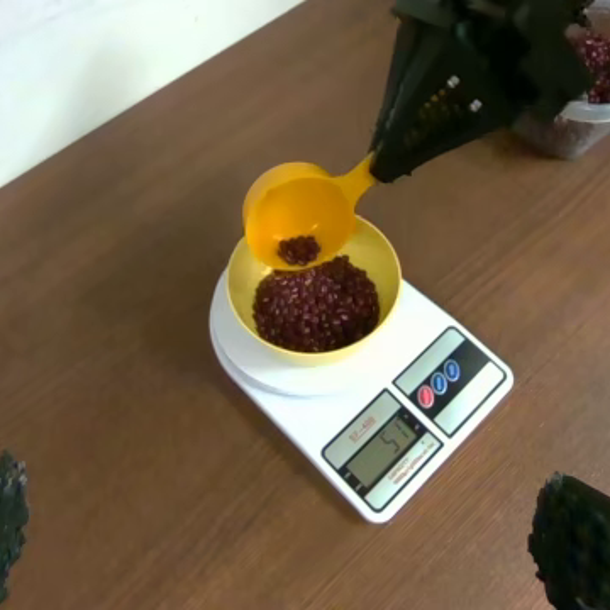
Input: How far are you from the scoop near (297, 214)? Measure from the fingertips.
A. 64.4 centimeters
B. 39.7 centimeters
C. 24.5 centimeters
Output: C
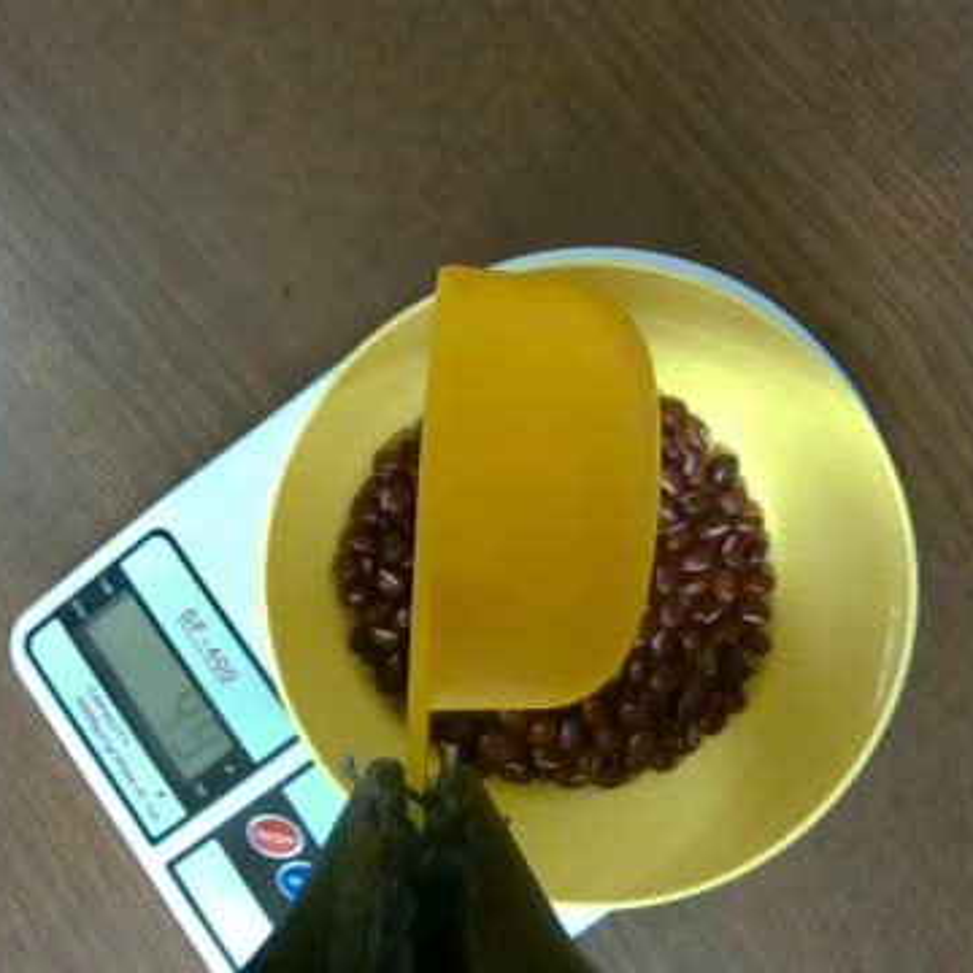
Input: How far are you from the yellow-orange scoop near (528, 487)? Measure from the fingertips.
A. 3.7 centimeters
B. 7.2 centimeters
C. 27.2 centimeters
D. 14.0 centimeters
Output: A
